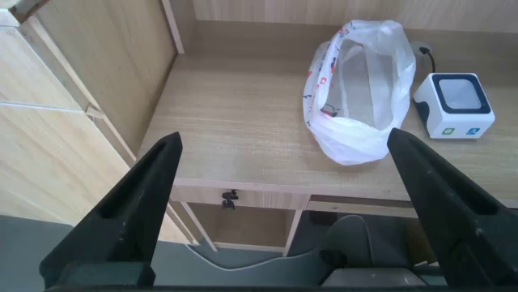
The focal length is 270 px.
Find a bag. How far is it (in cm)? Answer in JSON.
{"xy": [355, 85], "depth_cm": 58.0}
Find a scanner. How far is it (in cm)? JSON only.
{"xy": [455, 102], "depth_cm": 48.0}
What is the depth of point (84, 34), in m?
0.370
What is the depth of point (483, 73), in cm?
61.2
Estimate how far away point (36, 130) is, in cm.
46.5
